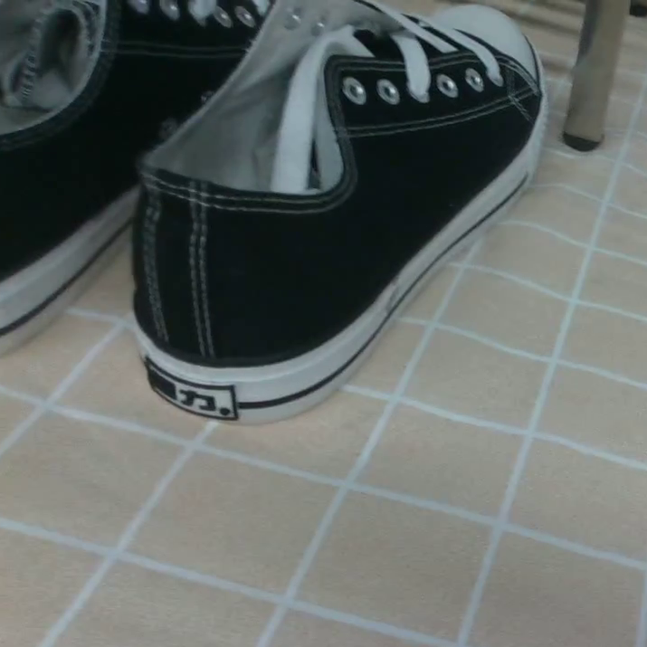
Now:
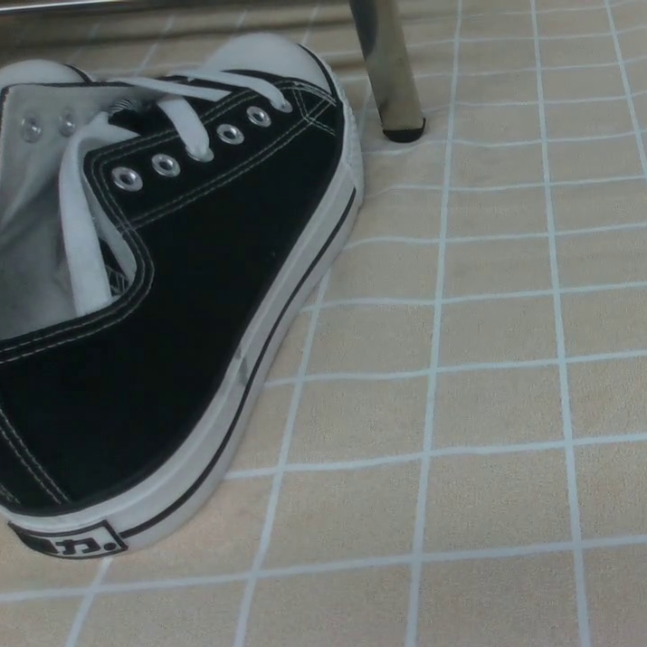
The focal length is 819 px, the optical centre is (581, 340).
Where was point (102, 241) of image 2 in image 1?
[314, 137]
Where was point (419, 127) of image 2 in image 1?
[596, 140]
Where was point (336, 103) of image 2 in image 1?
[537, 93]
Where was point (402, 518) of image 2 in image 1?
[493, 484]
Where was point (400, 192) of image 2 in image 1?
[562, 191]
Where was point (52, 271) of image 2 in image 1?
[255, 147]
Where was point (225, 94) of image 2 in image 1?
[452, 49]
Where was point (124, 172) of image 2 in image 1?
[354, 84]
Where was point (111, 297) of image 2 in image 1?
[308, 188]
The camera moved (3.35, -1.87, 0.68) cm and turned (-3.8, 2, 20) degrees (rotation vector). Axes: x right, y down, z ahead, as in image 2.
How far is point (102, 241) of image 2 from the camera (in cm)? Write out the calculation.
Same point in image 1: (314, 137)
Lens distortion: small
Corrected for the turn = (314, 137) rotated by (3.8, -2, -20) degrees = (214, 189)
Disparity in x = 214 - 102 = 112 px
Pixels from centre = 214 - 581 = -367 px
Depth = (focal length × move right - pixels from centre × move ahead) / disparity = (819 × 3.35 - (-367) × 0.68) / 112 = (2743.65 - (-249.56)) / 112 = 2993.21 / 112 = 26.7 cm
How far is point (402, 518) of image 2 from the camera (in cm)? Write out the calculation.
Same point in image 1: (493, 484)
Lens distortion: small
Corrected for the turn = (493, 484) rotated by (3.8, -2, -20) degrees = (511, 456)
Disparity in x = 511 - 402 = 109 px
Pixels from centre = 511 - 581 = -70 px
Depth = (focal length × move right - pixels from centre × move ahead) / disparity = (819 × 3.35 - (-70) × 0.68) / 109 = (2743.65 - (-47.6)) / 109 = 2791.25 / 109 = 25.6 cm
